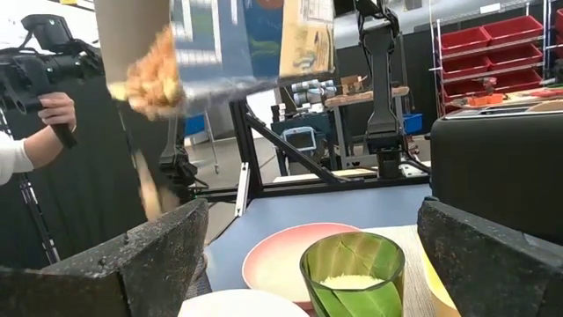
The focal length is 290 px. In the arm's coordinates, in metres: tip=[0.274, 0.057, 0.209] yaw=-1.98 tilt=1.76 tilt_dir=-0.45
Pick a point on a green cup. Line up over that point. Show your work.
Green cup: at (353, 270)
Where the gripper would land: below the image
Offset right in the image: about 0.037 m
Offset up in the image: about 0.159 m
Image right, in the arm's axes = (cos(yaw), sin(yaw)) = (cos(-1.98), sin(-1.98)) = (-0.398, -0.917)
Image up, in the arm's axes = (-sin(yaw), cos(yaw)) = (0.917, -0.398)
Move = offset right * image right + offset up * image up = 0.037 * (-0.398, -0.917) + 0.159 * (0.917, -0.398) = (0.131, -0.097) m
Goal = tip + move = (0.274, 0.057) + (0.131, -0.097) = (0.405, -0.040) m
Distance to move = sqrt(0.131^2 + (-0.097)^2) = 0.163 m
Lined up before the move (within 0.02 m)? 0.163 >= 0.02, so no
